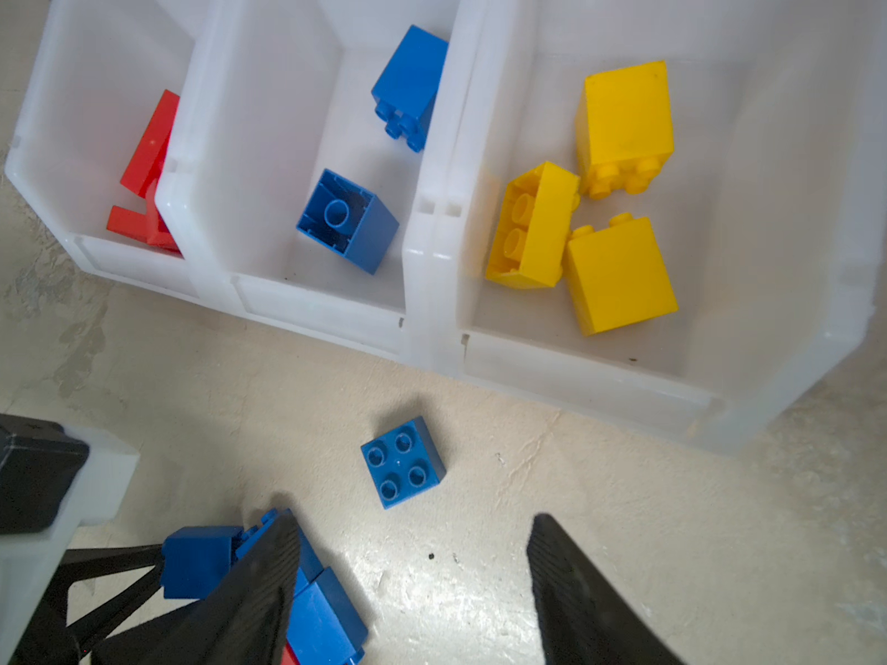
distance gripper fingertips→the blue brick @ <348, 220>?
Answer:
140 mm
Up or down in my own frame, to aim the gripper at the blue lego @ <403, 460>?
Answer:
down
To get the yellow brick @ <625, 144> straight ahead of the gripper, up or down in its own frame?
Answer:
up
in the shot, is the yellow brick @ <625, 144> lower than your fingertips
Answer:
no
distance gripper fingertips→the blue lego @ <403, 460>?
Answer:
97 mm
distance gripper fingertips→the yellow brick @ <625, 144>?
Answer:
168 mm
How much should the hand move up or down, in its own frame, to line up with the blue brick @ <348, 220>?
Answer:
48 mm up
